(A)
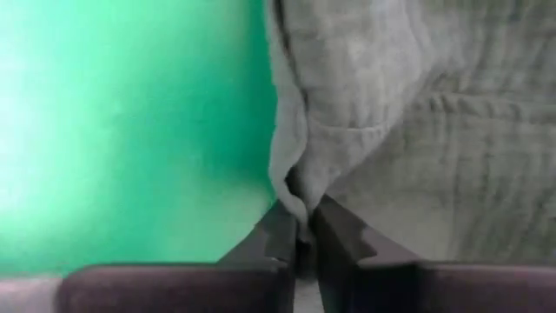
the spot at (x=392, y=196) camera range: 129 millimetres.
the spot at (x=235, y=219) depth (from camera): 121 millimetres.
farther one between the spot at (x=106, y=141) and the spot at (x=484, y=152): The spot at (x=484, y=152).
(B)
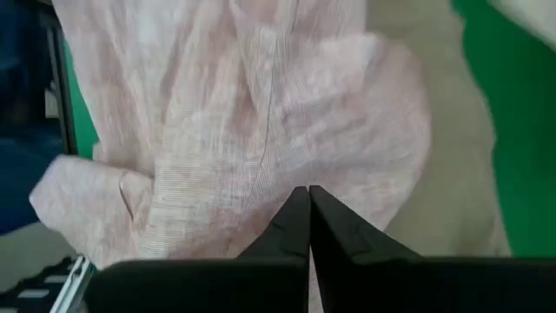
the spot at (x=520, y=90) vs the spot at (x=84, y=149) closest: The spot at (x=520, y=90).
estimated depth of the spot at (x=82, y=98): 329 millimetres.
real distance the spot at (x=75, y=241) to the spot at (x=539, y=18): 512 millimetres.
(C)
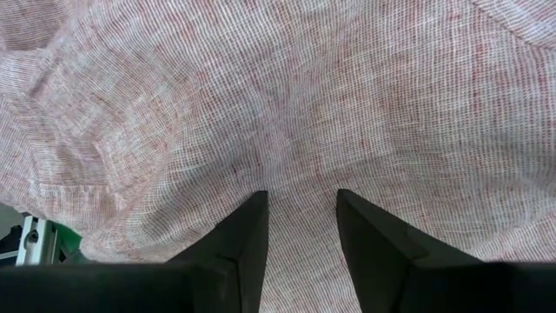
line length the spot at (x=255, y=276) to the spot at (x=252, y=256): 10 millimetres.
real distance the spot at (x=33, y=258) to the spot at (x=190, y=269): 268 millimetres.
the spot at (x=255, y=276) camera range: 75 millimetres.
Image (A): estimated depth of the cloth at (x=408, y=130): 121 millimetres.
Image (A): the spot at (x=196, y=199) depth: 116 millimetres.
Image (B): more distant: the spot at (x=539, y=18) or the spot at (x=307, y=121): The spot at (x=539, y=18).
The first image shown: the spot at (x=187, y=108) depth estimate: 103 millimetres.
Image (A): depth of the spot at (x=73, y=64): 93 millimetres.
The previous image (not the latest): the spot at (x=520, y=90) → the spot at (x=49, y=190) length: 506 millimetres.
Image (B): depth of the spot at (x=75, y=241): 304 millimetres.
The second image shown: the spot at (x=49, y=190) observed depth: 317 millimetres.
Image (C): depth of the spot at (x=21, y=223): 235 millimetres.
